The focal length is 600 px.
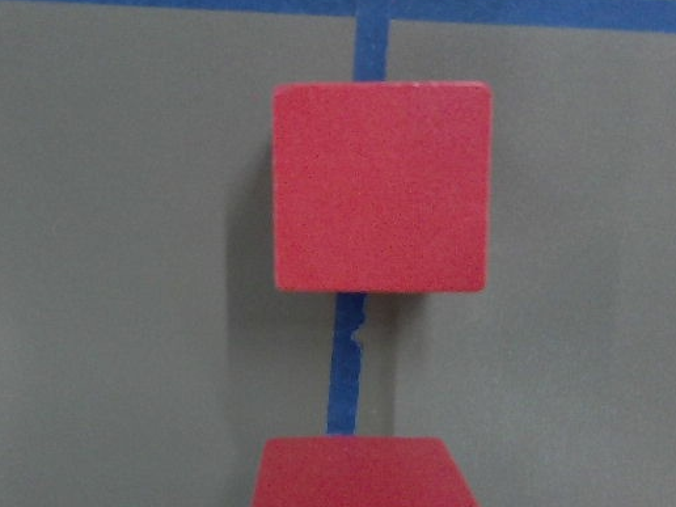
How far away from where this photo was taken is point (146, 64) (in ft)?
0.61

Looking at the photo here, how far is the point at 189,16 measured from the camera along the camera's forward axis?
0.18 meters

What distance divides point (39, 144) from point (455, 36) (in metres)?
0.14

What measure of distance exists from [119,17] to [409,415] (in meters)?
0.16

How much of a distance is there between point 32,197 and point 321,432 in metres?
0.12

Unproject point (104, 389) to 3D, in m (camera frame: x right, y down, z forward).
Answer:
(-0.080, 0.046, 0.202)

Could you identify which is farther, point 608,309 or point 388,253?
point 608,309

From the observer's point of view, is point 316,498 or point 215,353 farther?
point 215,353

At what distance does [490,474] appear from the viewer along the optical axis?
206mm

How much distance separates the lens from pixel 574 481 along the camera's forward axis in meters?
0.21

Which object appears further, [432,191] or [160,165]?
[160,165]

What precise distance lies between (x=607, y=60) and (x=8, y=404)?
225 millimetres

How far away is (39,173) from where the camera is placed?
0.629 ft

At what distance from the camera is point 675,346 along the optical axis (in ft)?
0.65

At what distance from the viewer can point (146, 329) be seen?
19.9 centimetres

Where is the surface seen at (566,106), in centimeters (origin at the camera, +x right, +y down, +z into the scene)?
(7.0, -4.5, 18.9)

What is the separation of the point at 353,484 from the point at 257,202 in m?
0.09

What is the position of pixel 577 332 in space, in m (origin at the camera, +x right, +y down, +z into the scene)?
(0.077, 0.025, 0.199)

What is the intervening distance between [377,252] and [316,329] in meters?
0.06

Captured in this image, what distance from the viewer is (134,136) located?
190 millimetres

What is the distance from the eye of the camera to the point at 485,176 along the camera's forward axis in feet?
0.47
